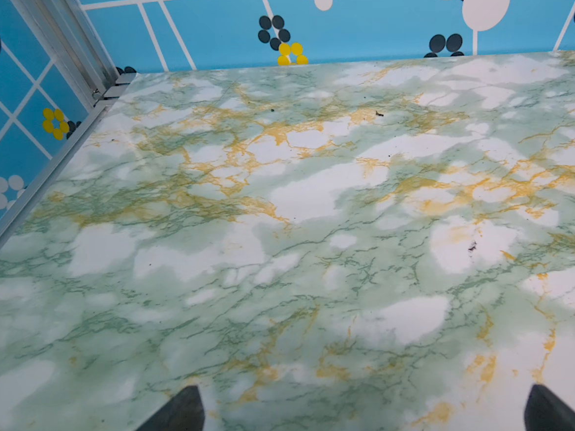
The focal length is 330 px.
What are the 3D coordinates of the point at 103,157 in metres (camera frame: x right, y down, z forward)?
(-0.151, -0.047, 0.327)

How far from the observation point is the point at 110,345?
0.21 metres

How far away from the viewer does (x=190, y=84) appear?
39.1 centimetres

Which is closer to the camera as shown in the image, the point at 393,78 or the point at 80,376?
the point at 80,376

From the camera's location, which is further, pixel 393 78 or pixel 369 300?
pixel 393 78

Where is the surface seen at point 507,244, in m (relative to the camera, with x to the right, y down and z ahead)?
(0.142, 0.017, 0.188)

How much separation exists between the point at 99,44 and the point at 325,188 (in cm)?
35.5

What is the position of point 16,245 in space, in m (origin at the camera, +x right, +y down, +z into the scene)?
(-0.177, 0.019, 0.274)

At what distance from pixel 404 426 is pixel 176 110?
0.33 metres

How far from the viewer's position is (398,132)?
0.913 ft

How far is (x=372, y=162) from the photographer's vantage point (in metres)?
0.26

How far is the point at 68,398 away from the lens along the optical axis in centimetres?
19.4

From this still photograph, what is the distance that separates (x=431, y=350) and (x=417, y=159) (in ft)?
0.48

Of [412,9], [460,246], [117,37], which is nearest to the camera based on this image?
[460,246]

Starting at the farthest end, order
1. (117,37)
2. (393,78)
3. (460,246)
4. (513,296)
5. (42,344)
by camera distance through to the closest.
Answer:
(117,37)
(393,78)
(42,344)
(460,246)
(513,296)

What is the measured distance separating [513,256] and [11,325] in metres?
0.30

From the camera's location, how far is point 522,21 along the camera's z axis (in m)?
0.35

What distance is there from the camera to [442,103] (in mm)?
293

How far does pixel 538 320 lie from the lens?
0.511 ft

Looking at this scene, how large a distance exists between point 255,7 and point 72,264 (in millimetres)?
304

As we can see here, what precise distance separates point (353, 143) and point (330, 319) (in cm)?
15.1

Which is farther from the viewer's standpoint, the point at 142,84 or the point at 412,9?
the point at 142,84

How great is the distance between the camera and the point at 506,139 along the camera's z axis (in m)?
0.25
